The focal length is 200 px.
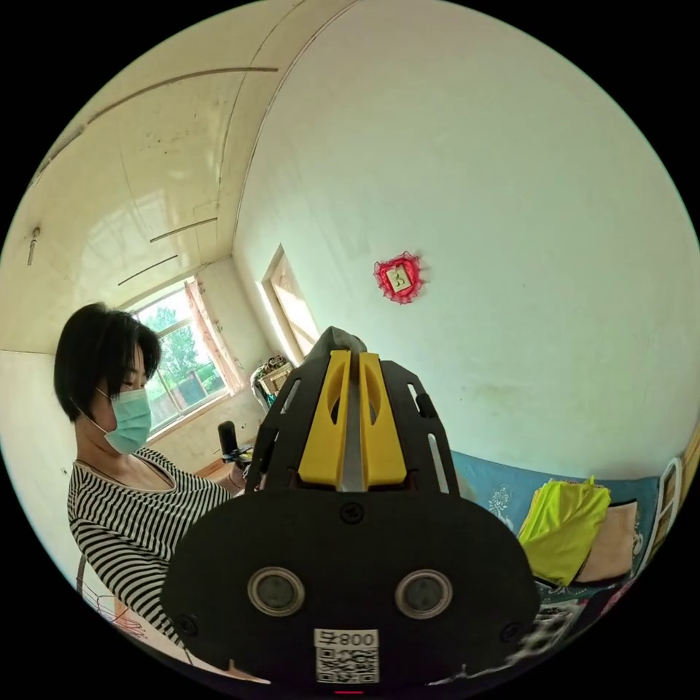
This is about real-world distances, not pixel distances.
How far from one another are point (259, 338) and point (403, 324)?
335.8cm

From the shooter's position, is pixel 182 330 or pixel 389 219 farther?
pixel 182 330

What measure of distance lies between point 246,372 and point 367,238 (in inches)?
137.56

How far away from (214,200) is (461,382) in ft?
10.345

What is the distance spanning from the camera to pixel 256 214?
188.1cm

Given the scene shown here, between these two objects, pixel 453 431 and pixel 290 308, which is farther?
pixel 290 308

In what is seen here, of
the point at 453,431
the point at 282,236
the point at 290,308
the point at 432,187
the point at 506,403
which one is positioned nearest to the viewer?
the point at 432,187

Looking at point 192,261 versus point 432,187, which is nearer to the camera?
point 432,187

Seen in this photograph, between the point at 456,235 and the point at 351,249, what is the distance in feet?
2.171

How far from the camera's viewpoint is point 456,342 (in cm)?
95.1

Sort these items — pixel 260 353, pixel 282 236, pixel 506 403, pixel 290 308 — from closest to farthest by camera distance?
pixel 506 403 < pixel 282 236 < pixel 290 308 < pixel 260 353

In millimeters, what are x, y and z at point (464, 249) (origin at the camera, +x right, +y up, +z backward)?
(453, 435, -695)

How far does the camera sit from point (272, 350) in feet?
12.472

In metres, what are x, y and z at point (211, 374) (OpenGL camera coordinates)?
(-2.749, -0.347, -3.438)

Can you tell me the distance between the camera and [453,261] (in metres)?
0.764

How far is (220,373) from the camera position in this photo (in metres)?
3.386

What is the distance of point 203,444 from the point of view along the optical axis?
3.176 m

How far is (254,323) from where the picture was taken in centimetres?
371.1

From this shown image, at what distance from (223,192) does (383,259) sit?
7.655 ft

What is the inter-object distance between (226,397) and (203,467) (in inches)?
63.17

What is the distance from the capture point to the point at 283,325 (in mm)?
2908

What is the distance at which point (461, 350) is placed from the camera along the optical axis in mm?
950

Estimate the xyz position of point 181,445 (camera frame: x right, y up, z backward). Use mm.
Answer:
(-3345, -1720, -2934)
